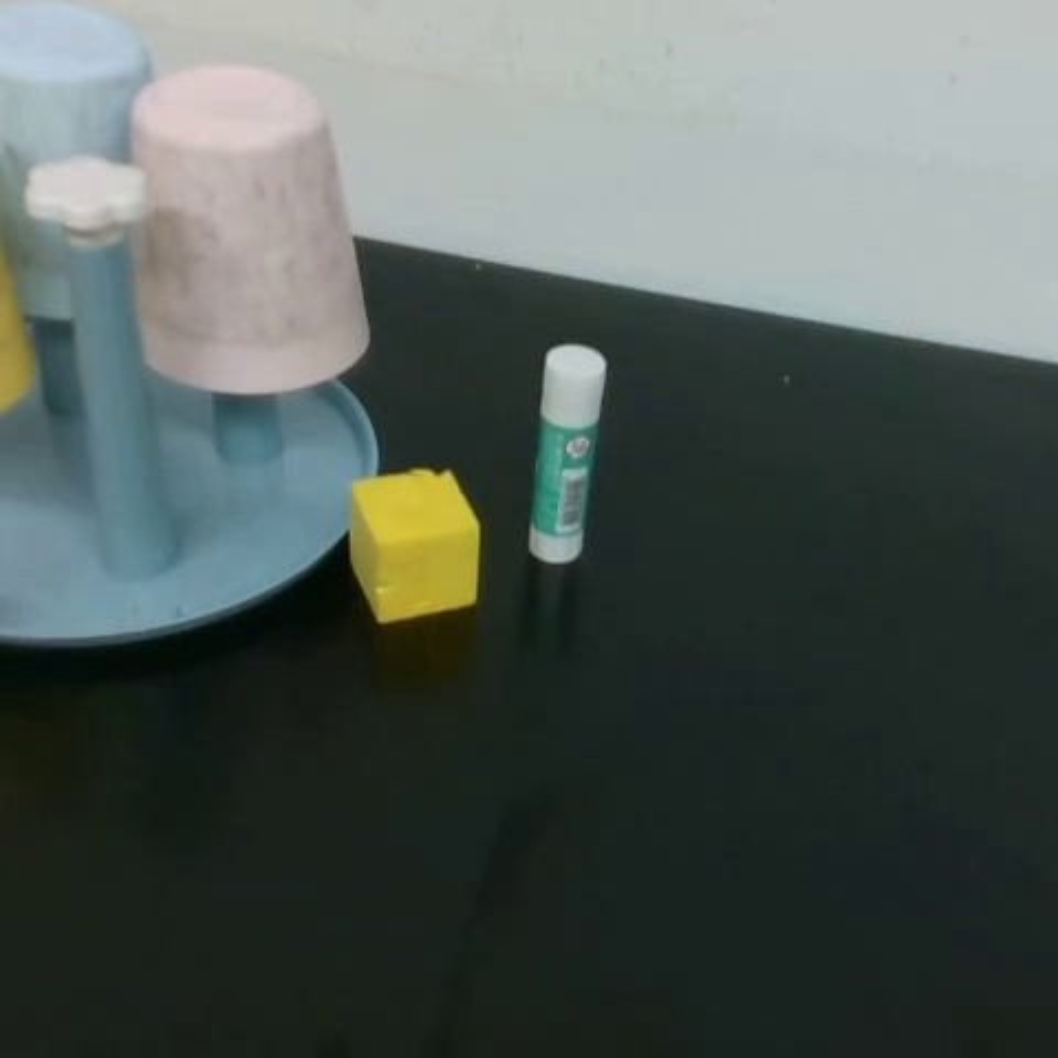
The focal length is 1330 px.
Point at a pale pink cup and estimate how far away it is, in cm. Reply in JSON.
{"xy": [247, 265], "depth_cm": 37.9}
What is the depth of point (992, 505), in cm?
50.0
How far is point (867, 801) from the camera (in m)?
0.383
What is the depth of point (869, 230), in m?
0.568
